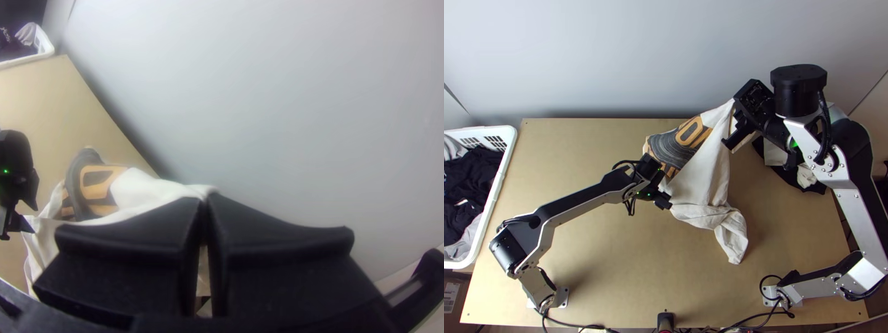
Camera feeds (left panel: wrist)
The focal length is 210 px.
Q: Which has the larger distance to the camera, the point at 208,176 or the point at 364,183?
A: the point at 208,176
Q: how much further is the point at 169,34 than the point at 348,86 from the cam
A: 12.7 cm
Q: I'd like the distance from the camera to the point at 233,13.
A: 42.3 cm
